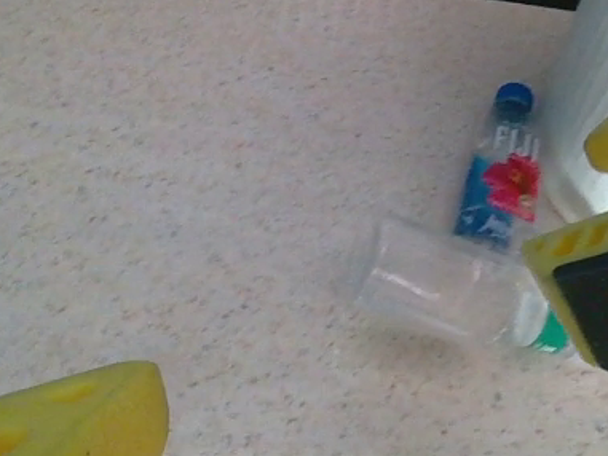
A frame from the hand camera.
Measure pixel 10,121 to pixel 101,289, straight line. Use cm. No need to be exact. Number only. 15
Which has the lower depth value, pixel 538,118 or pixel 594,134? pixel 594,134
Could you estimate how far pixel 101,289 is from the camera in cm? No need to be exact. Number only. 39
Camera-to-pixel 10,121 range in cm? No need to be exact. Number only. 46
